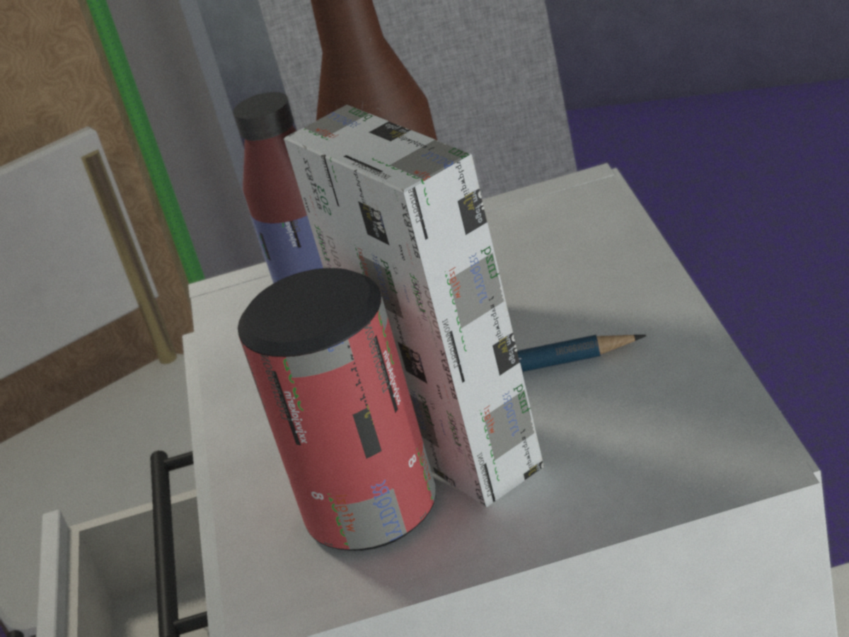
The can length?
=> 133 millimeters
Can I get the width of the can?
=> 64 millimeters
